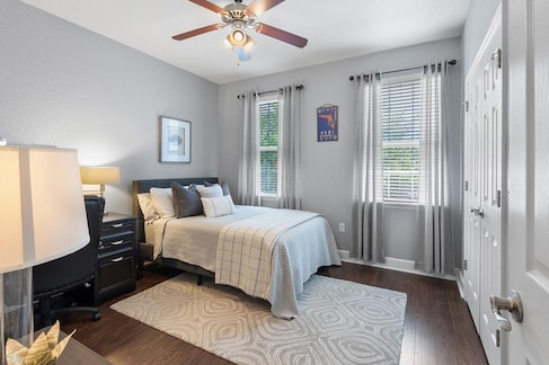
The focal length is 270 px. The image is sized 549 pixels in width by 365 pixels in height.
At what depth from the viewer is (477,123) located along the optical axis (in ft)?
6.84

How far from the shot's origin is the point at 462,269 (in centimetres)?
281

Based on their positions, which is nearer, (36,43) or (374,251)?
(36,43)

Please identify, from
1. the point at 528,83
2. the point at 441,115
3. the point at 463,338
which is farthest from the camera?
the point at 441,115

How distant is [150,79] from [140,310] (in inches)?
110

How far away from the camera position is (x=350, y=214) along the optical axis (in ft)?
12.3

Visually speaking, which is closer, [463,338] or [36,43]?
[463,338]

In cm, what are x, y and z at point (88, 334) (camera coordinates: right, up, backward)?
(-143, -115, -217)

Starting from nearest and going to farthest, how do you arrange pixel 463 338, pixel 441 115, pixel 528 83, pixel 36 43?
pixel 528 83, pixel 463 338, pixel 36 43, pixel 441 115

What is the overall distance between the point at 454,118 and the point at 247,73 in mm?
2960

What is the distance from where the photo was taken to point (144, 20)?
8.81 feet

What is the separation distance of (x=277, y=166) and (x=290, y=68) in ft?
4.95

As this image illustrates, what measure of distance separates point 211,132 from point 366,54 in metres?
2.75

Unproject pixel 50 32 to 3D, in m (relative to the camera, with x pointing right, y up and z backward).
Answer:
(-2.18, 1.47, -2.58)

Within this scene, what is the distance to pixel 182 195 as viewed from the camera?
130 inches

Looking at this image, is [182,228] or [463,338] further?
[182,228]

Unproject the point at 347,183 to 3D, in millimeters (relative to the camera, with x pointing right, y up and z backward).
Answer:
(1022, 6, -3738)

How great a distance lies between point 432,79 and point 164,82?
3.49 m

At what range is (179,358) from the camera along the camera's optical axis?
75.0 inches

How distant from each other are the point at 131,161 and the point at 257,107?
204 centimetres

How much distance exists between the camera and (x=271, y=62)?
12.4ft

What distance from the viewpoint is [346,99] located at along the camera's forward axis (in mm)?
3667

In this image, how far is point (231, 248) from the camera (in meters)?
2.64
